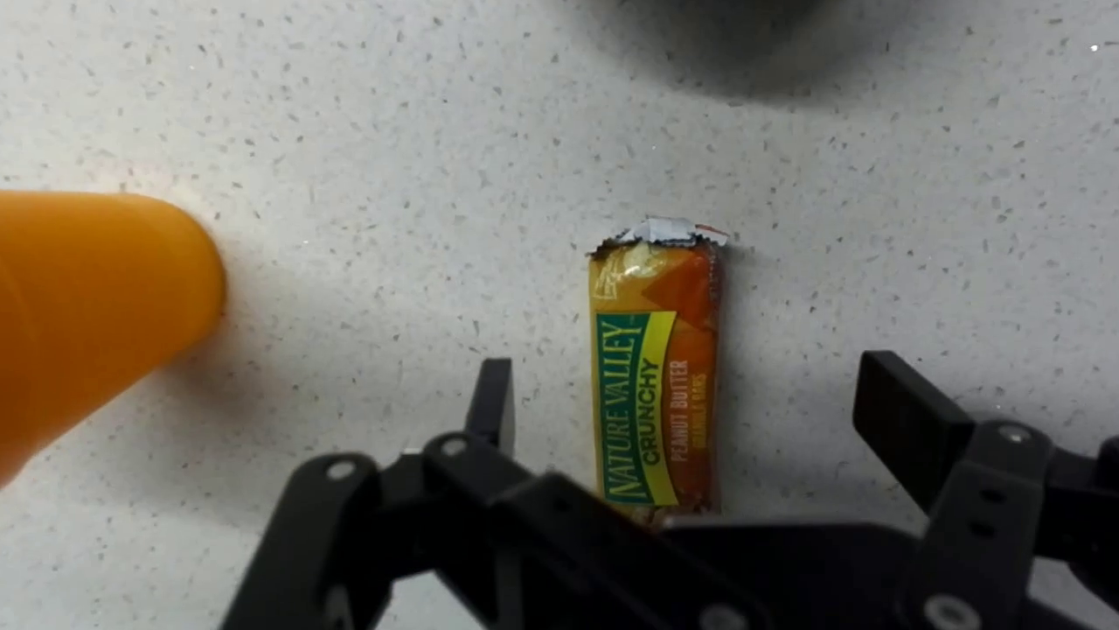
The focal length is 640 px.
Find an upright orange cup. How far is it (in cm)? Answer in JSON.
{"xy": [97, 289], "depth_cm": 16.9}
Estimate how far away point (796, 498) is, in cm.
23.5
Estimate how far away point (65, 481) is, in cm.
25.6
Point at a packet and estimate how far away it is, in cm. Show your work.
Position in the image: (653, 367)
Endpoints: (591, 368), (716, 373)
Apparent size = √((716 − 591)² + (373 − 368)²) = 125 px
True size ≈ 3.9 cm
Distance from the camera = focal length × true size ÷ apparent size = 640 × 3.9 ÷ 125 = 20.0 cm
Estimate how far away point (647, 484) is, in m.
0.21
